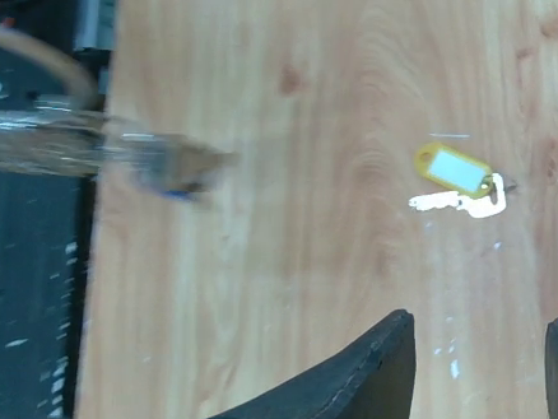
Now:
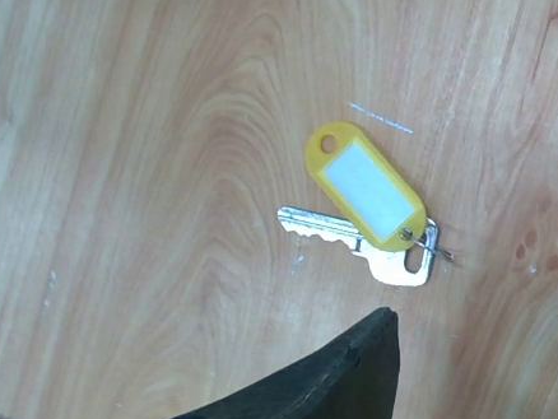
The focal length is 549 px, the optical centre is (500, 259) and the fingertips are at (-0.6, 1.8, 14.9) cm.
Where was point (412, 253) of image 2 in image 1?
[492, 194]
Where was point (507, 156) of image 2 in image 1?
[523, 128]
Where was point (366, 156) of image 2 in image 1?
[448, 154]
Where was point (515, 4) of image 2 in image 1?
[497, 58]
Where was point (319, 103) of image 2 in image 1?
[413, 140]
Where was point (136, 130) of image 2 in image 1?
[315, 192]
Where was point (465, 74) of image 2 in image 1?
[485, 98]
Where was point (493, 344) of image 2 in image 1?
[555, 227]
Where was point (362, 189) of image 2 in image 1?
[452, 171]
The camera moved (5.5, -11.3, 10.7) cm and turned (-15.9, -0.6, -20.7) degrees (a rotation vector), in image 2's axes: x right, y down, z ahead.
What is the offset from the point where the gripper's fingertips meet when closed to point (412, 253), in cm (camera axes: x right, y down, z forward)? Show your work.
In image 1: (492, 194)
Lens distortion: small
Without the rotation = (492, 194) rotated by (15.9, 0.6, 20.7) degrees = (551, 36)
Parallax in y = 36 - 253 = -217 px
Pixels from centre = 36 - 259 = -223 px
Depth = (focal length * move down - pixels from centre * move ahead) / parallax = (549 * (-11.3) - (-223) * 10.7) / (-217) = (-6203.7 - (-2386.1)) / (-217) = -3817.6 / (-217) = 17.6 cm
Right of the camera = (x - centre x) * depth / focal length = (412 - 500) * 17.6 / 549 = -2.8 cm
Down from the camera = (y - centre y) * depth / focal length = (253 - 259) * 17.6 / 549 = -0.2 cm
From the fingertips = (right, down, depth) - fingertips = (-2.8, -0.2, 17.6) - (-0.6, 1.8, 14.9) = (-2.2, -2.0, 2.7) cm
Would closing now pinch that exact spot? no
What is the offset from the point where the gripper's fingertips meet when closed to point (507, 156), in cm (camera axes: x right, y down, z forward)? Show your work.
In image 1: (523, 128)
Lens distortion: small
Without the rotation = (523, 128) rotated by (15.9, 0.6, 20.7) degrees = (611, -25)
Parallax in y = -25 - 156 = -181 px
Pixels from centre = -25 - 259 = -284 px
Depth = (focal length * move down - pixels from centre * move ahead) / parallax = (549 * (-11.3) - (-284) * 10.7) / (-181) = (-6203.7 - (-3038.8)) / (-181) = -3164.9 / (-181) = 17.5 cm
Right of the camera = (x - centre x) * depth / focal length = (507 - 500) * 17.5 / 549 = 0.2 cm
Down from the camera = (y - centre y) * depth / focal length = (156 - 259) * 17.5 / 549 = -3.3 cm
From the fingertips = (right, down, depth) - fingertips = (0.2, -3.3, 17.5) - (-0.6, 1.8, 14.9) = (0.8, -5.1, 2.6) cm
Would closing now pinch that exact spot? no
